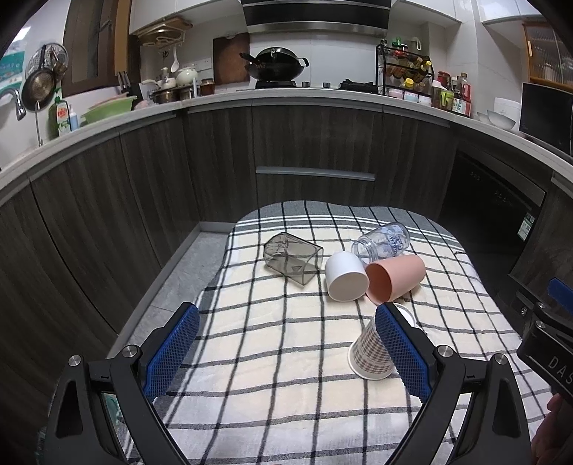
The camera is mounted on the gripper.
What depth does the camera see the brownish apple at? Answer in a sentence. There isn't a brownish apple in this view.
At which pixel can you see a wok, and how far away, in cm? (275, 63), 93 cm
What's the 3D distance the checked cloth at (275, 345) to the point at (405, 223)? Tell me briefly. Close to 48 cm.
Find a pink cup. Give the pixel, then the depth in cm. (395, 279), 32 cm
